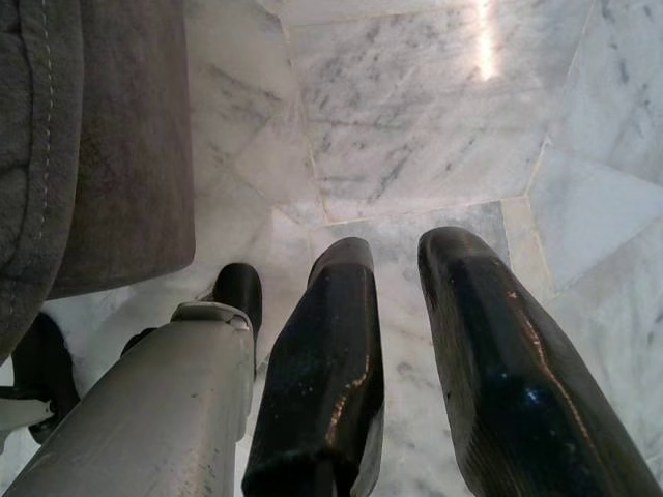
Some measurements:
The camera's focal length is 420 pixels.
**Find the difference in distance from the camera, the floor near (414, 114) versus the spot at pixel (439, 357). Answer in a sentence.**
Taking the spot at pixel (439, 357) as the reference, the floor near (414, 114) is farther away by 57.9 centimetres.

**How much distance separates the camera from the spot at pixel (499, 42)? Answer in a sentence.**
In this image, the depth of the spot at pixel (499, 42) is roughly 66.7 centimetres.

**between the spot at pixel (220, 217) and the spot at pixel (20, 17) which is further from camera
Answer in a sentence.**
Of the spot at pixel (220, 217) and the spot at pixel (20, 17), the more distant from the viewpoint is the spot at pixel (220, 217).

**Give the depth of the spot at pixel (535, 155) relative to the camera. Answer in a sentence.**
The camera depth at the spot at pixel (535, 155) is 67.9 centimetres.

